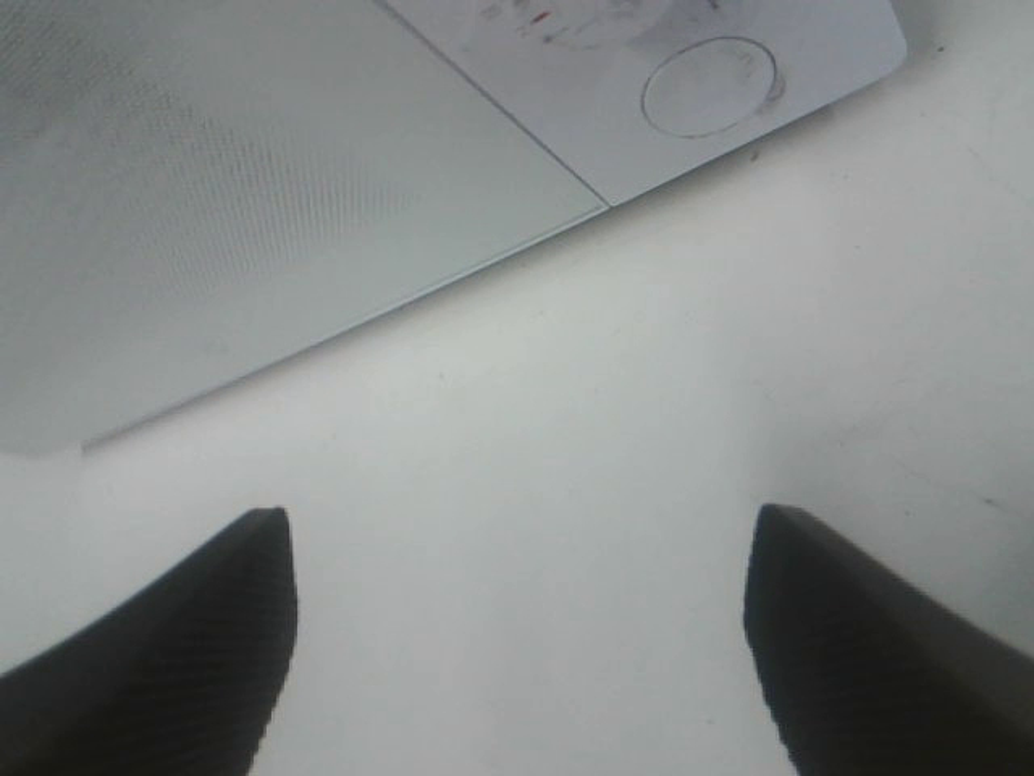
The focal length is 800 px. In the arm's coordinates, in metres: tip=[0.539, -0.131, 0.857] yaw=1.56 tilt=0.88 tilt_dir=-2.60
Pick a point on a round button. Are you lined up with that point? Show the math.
Round button: pixel (716, 81)
Where the gripper would land if lowered straight down: (748, 606)
Offset right in the image ≈ 0.019 m (measured in the arm's xy plane; from this camera angle, the point appears left of the landing spot)
Offset up in the image ≈ 0.131 m
Image right, in the arm's axes = (cos(yaw), sin(yaw)) = (cos(1.56), sin(1.56)) = (0.011, 1.000)
Image up, in the arm's axes = (-sin(yaw), cos(yaw)) = (-1.000, 0.011)
Move = offset right × image right + offset up × image up = 0.019 × (0.011, 1.000) + 0.131 × (-1.000, 0.011) = (-0.131, 0.020) m
Goal = tip + move = (0.539, -0.131) + (-0.131, 0.020) = (0.408, -0.111) m
Length of the move = √((-0.131)² + 0.020²) = 0.133 m
Lined up (within 0.02 m)? 0.133 ≥ 0.02, so no
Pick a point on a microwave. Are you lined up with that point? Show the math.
Microwave: pixel (238, 178)
Where the gripper would land if lowered straight down: (748, 606)
Offset right in the image ≈ -0.112 m
Offset up in the image ≈ 0.120 m
Image right, in the arm's axes = (cos(yaw), sin(yaw)) = (cos(1.56), sin(1.56)) = (0.011, 1.000)
Image up, in the arm's axes = (-sin(yaw), cos(yaw)) = (-1.000, 0.011)
Move = offset right × image right + offset up × image up = -0.112 × (0.011, 1.000) + 0.120 × (-1.000, 0.011) = (-0.121, -0.111) m
Goal = tip + move = (0.539, -0.131) + (-0.121, -0.111) = (0.418, -0.242) m
Length of the move = √((-0.121)² + (-0.111)²) = 0.164 m
Lined up (within 0.02 m)? 0.164 ≥ 0.02, so no
